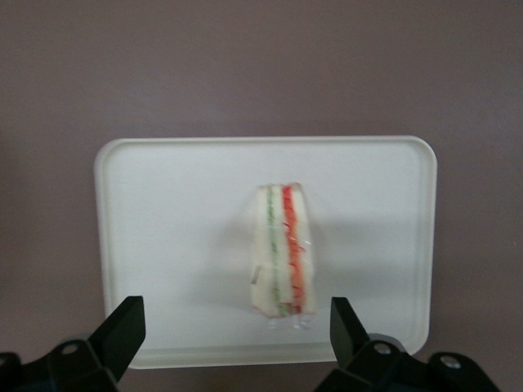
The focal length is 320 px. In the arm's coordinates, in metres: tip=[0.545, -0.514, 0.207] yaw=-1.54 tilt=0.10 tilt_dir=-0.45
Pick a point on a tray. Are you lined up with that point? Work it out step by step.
Tray: at (175, 198)
Spot straight below the gripper: (244, 231)
Error right in the picture ≈ -0.077 m
Error up in the picture ≈ 0.040 m
Picture right, in the arm's axes = (cos(yaw), sin(yaw)) = (cos(-1.54), sin(-1.54)) = (0.031, -1.000)
Picture up, in the arm's axes = (-sin(yaw), cos(yaw)) = (1.000, 0.031)
Move = error right * picture right + error up * picture up = -0.077 * (0.031, -1.000) + 0.040 * (1.000, 0.031) = (0.038, 0.078) m
Target = tip + move = (0.545, -0.514) + (0.038, 0.078) = (0.583, -0.436) m
Length of the move = sqrt(0.038^2 + 0.078^2) = 0.087 m
Lined up (within 0.02 m)? 0.087 >= 0.02, so no
